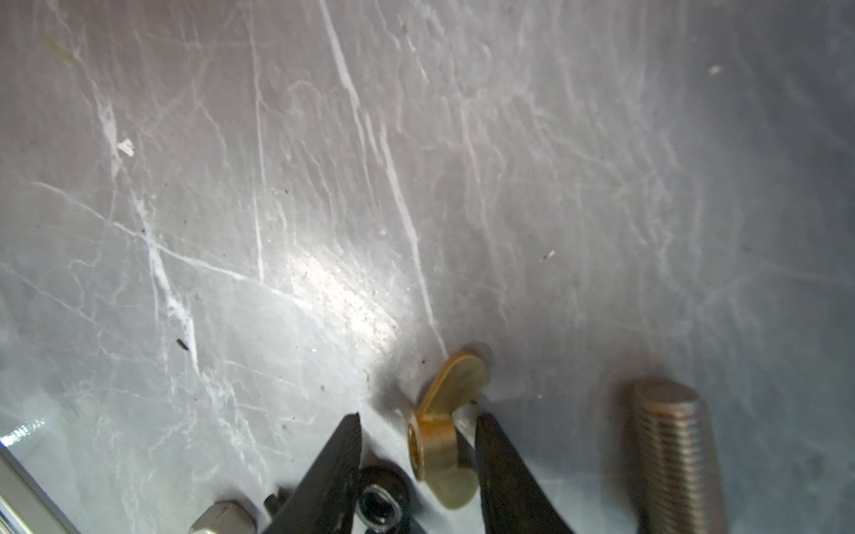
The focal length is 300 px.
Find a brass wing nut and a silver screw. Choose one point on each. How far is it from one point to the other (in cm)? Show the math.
Brass wing nut: pixel (444, 446), depth ≈ 8.5 cm
Silver screw: pixel (670, 453), depth ≈ 7.2 cm
Difference across the image ≈ 5.4 cm
Depth difference = 8.5 - 7.2 = 1.3 cm
Straight-line distance = √(difference across the image² + depth difference²) = √(5.4² + 1.3²) = 5.6 cm
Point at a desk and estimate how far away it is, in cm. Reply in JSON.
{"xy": [277, 185], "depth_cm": 10.0}
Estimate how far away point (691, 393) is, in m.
0.074
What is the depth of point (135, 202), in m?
0.116
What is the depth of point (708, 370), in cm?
7.9
